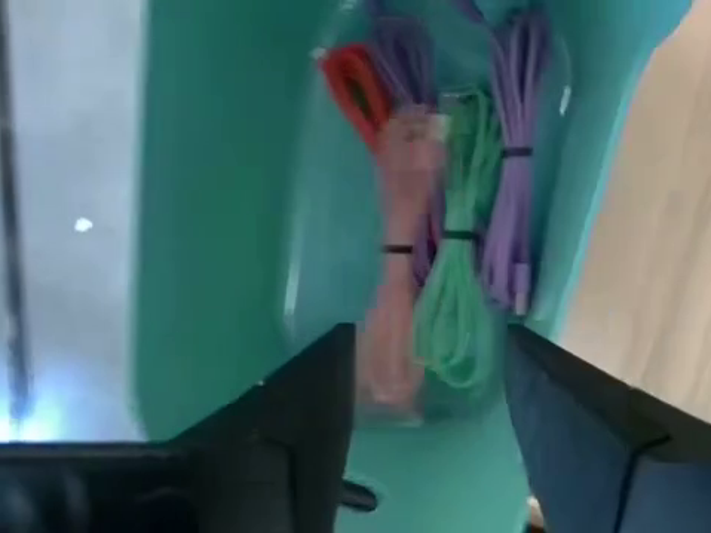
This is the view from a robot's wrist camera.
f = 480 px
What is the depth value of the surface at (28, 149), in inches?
16.1 in
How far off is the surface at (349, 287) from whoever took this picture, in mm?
323 mm
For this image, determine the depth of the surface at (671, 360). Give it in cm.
26.5 cm
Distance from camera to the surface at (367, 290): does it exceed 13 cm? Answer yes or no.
yes
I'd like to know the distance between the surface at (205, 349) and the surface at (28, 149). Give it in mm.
279 mm
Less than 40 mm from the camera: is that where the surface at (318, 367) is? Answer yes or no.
no
